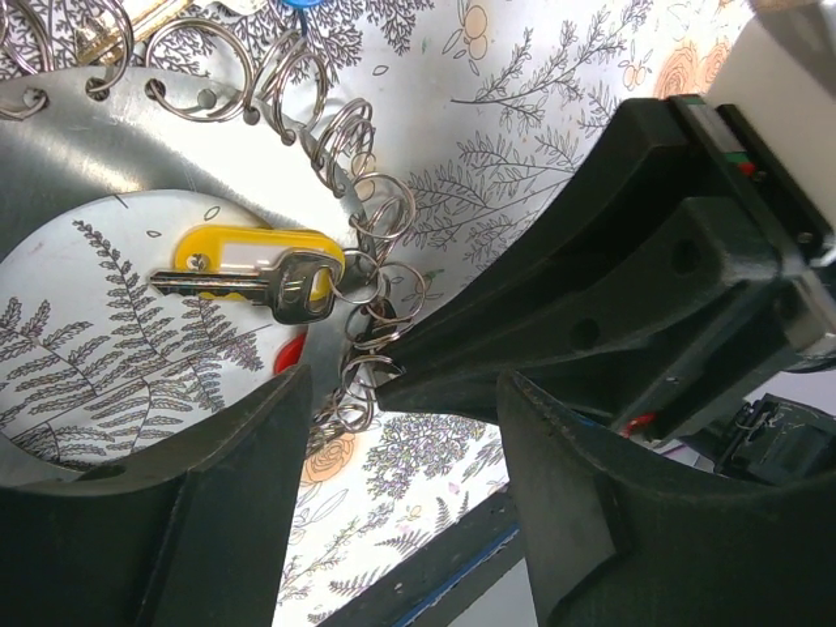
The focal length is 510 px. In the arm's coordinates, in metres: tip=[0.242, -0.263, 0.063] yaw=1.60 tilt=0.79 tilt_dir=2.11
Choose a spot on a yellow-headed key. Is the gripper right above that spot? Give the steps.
Yellow-headed key: pixel (250, 250)
Spot straight below the gripper: (326, 326)
Offset right in the image ≈ -0.021 m
Offset up in the image ≈ 0.033 m
Image right, in the arm's axes = (cos(yaw), sin(yaw)) = (cos(1.60), sin(1.60)) = (-0.029, 1.000)
Image up, in the arm's axes = (-sin(yaw), cos(yaw)) = (-1.000, -0.029)
Move = offset right × image right + offset up × image up = -0.021 × (-0.029, 1.000) + 0.033 × (-1.000, -0.029) = (-0.032, -0.022) m
Target = tip + move = (0.242, -0.263) + (-0.032, -0.022) = (0.210, -0.285) m
Length of the move = √((-0.032)² + (-0.022)²) = 0.039 m
Lined up (within 0.02 m)? 0.039 ≥ 0.02, so no
